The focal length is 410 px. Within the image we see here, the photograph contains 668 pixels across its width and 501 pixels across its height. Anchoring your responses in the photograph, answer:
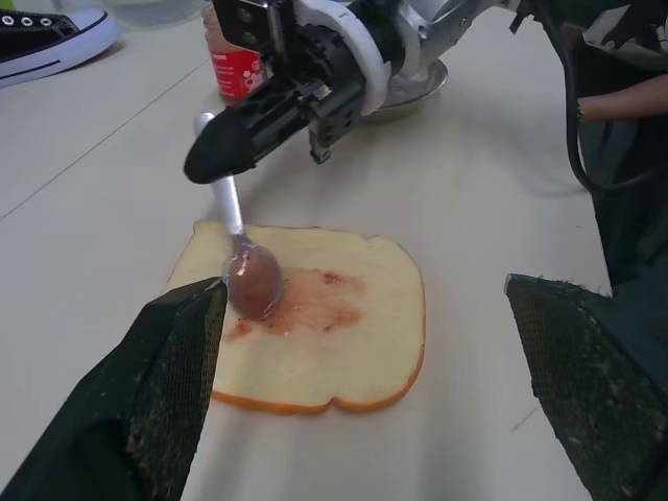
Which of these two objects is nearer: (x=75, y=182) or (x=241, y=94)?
(x=75, y=182)

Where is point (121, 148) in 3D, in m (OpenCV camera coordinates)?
(-0.180, -0.090, 0.346)

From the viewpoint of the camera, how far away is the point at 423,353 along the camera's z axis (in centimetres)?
18.1

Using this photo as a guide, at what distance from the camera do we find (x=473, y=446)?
0.153 meters

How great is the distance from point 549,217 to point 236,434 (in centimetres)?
20.9

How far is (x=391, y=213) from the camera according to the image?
255 millimetres

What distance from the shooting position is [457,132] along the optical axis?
1.056ft

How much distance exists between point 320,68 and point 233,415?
0.555 ft

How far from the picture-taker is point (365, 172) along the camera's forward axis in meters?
0.290

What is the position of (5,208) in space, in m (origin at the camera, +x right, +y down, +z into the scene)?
(-0.240, -0.034, 0.297)

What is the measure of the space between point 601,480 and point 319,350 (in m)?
0.124

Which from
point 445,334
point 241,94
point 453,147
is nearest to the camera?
point 445,334

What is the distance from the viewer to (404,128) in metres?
0.330

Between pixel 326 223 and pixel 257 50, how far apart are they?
10.8 cm

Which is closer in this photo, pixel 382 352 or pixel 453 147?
pixel 382 352

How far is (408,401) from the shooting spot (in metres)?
0.168

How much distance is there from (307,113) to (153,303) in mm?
157

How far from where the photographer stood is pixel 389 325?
0.616ft

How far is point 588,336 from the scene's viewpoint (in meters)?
0.070

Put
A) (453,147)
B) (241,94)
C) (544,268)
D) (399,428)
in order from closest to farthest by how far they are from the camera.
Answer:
1. (399,428)
2. (544,268)
3. (453,147)
4. (241,94)

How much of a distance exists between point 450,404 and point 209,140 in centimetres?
16.8

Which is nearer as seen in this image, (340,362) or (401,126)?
(340,362)

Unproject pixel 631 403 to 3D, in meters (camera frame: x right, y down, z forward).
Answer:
(0.045, 0.022, 0.061)
